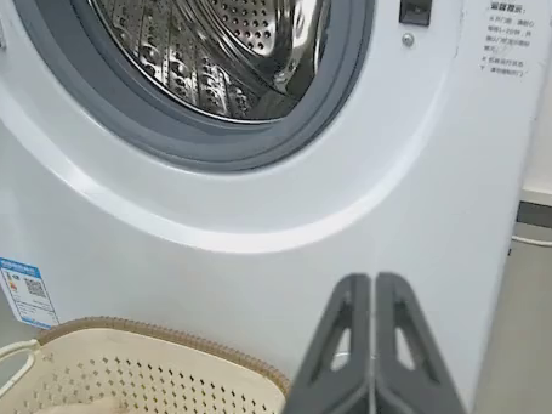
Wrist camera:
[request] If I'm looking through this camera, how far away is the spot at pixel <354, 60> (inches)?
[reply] I'd say 18.2 in.
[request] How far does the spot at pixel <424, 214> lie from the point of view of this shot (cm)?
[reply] About 47.9 cm from the camera.
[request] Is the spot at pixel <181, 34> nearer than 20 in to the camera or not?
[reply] No.
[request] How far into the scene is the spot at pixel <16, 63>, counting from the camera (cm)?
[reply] Estimated at 62.3 cm.
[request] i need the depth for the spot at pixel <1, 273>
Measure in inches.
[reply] Maybe 31.4 in.
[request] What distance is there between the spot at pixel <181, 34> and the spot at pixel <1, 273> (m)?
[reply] ~0.382 m
